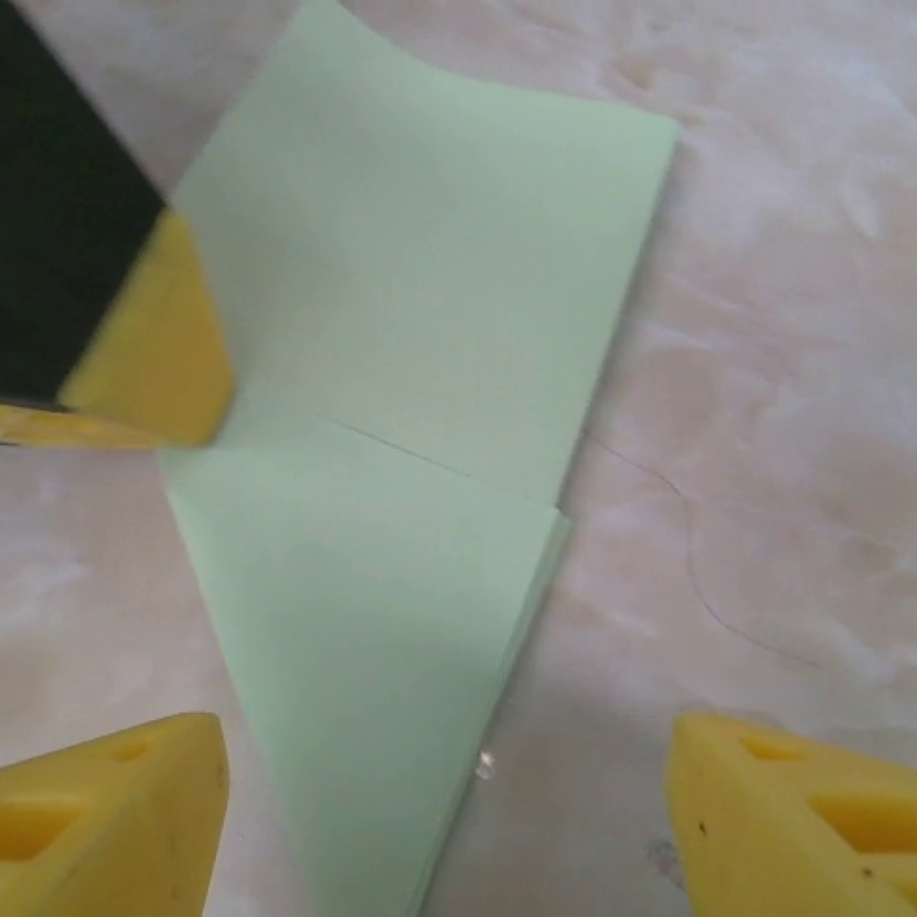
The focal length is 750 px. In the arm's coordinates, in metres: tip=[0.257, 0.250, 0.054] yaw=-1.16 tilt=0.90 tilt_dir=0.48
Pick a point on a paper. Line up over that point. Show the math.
Paper: at (407, 287)
Where the gripper would land: (467, 773)
Offset right in the picture ≈ -0.012 m
Offset up in the picture ≈ 0.106 m
Picture right, in the arm's axes = (cos(yaw), sin(yaw)) = (cos(-1.16), sin(-1.16)) = (0.399, -0.917)
Picture up, in the arm's axes = (-sin(yaw), cos(yaw)) = (0.917, 0.399)
Move = offset right × picture right + offset up × picture up = -0.012 × (0.399, -0.917) + 0.106 × (0.917, 0.399) = (0.092, 0.053) m
Target = tip + move = (0.257, 0.250) + (0.092, 0.053) = (0.349, 0.303) m
Length of the move = √(0.092² + 0.053²) = 0.106 m
Lined up to begin with (within 0.02 m)? 0.106 ≥ 0.02, so no
